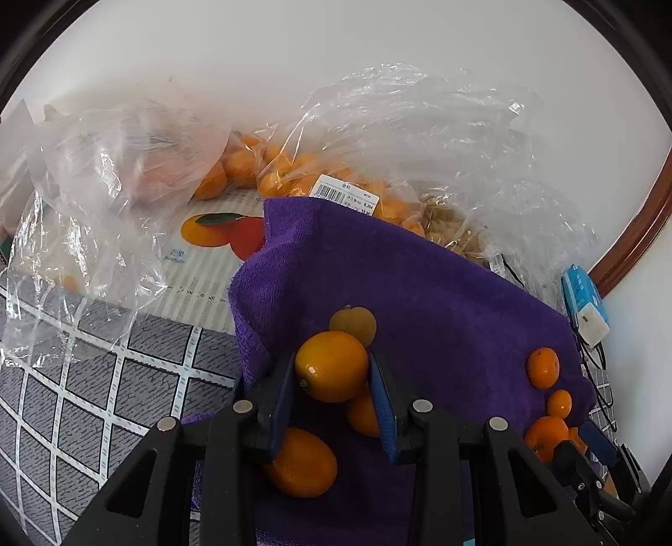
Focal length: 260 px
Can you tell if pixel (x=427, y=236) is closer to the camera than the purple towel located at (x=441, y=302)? No.
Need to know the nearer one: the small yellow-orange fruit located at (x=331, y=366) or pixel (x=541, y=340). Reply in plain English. It's the small yellow-orange fruit located at (x=331, y=366).
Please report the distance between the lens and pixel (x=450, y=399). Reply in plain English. Somewhere near 15.2 centimeters.
